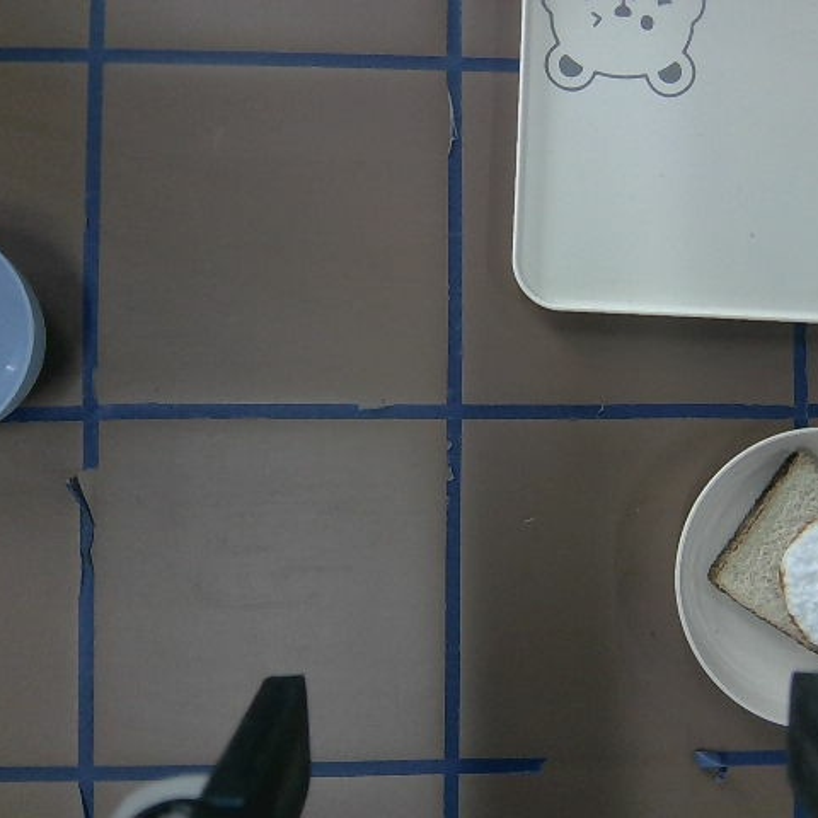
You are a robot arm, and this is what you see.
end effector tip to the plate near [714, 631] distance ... 406 mm
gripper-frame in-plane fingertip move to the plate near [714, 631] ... 142 mm right; 130 mm down
